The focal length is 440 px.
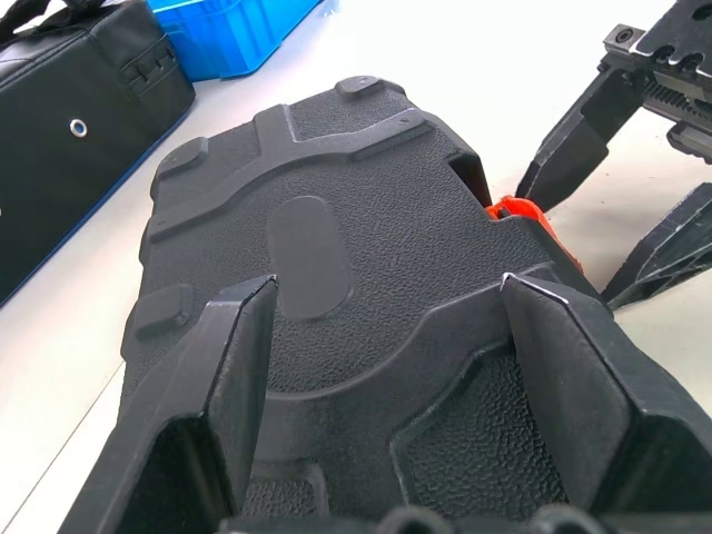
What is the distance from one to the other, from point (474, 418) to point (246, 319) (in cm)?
5.7

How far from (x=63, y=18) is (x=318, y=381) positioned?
16.05 inches

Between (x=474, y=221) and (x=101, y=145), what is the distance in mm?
337

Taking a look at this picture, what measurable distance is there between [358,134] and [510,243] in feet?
0.288

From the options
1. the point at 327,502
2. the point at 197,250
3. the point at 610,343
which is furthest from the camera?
the point at 197,250

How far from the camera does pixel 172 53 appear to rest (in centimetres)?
41.7

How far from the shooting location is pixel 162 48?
0.409 meters

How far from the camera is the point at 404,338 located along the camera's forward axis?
4.43 inches

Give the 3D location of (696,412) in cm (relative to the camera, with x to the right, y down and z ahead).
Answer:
(4.6, 1.9, 5.8)

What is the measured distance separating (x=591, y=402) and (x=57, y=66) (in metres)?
0.397

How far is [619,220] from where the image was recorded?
0.605 ft

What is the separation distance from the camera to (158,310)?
147mm

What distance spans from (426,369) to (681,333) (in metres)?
0.097

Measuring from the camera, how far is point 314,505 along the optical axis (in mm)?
98

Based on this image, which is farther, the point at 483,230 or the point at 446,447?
the point at 483,230

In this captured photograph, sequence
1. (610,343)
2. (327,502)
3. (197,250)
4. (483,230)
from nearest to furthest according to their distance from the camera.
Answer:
(610,343), (327,502), (483,230), (197,250)

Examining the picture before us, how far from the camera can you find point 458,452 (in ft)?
0.319

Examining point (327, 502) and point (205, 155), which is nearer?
point (327, 502)

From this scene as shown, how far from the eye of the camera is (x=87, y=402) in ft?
0.651

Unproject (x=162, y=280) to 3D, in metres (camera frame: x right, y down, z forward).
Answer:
(-0.072, 0.004, 0.164)

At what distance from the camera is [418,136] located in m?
0.176

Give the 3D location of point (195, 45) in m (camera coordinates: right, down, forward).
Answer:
(-0.168, -0.237, 0.456)

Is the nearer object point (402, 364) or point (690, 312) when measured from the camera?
point (402, 364)
